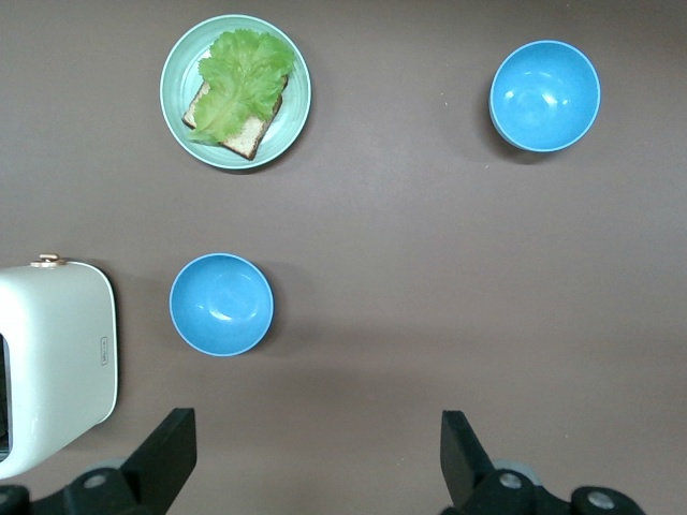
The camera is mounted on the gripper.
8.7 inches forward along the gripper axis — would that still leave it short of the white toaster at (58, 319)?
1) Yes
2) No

1) Yes

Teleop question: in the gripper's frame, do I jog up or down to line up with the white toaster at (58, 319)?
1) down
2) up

1) down

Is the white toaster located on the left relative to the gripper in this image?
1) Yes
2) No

1) Yes

